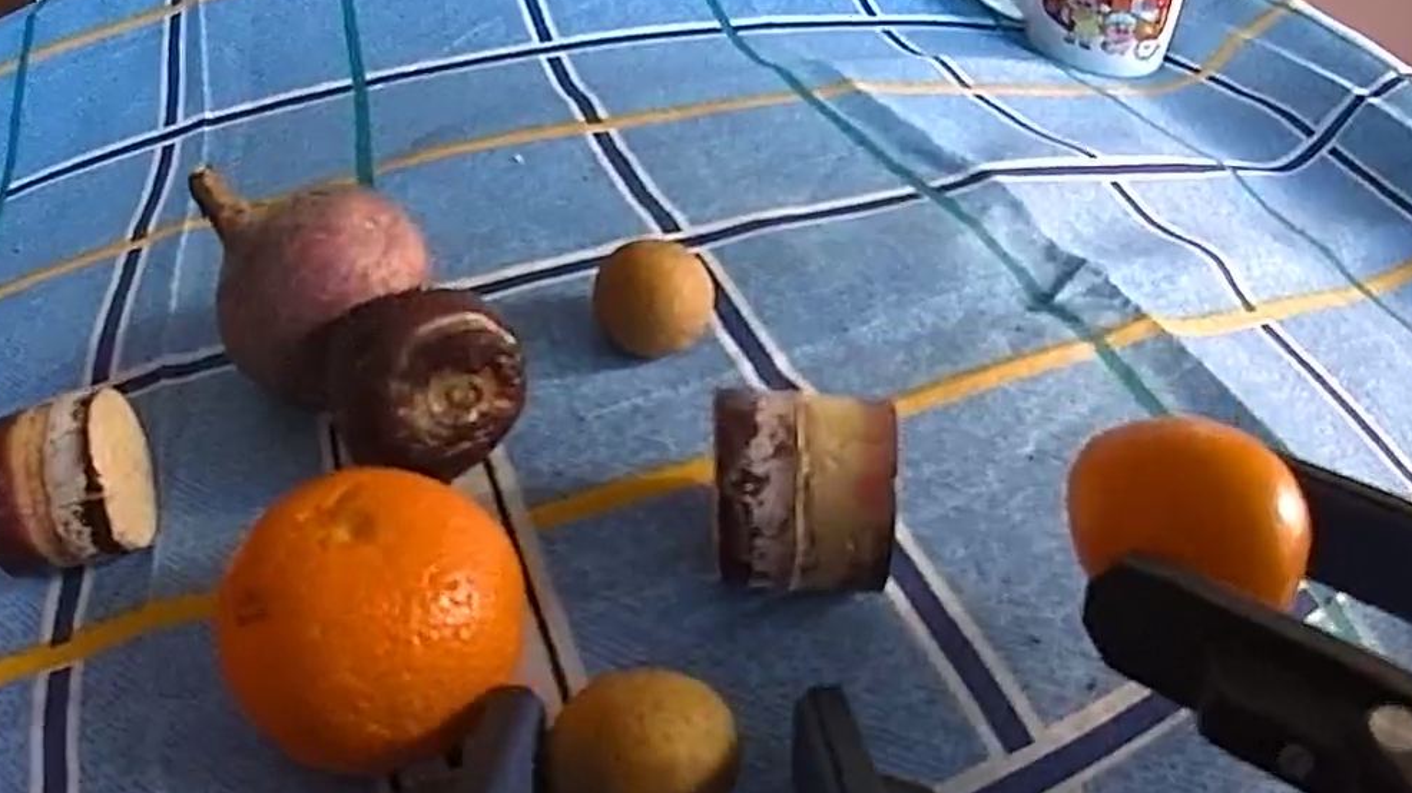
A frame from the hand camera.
Counting pixel columns from the left edge, does the small brown fruit near <656, 297> sit in a higher-numbered column than the dark fruit near <424, 374>?
[1] yes
[2] no
[1] yes
If the small brown fruit near <656, 297> is struck on the side facing toward the dark fruit near <424, 374>, which way does it get knocked from the camera's view, right or left?
[1] left
[2] right
[2] right
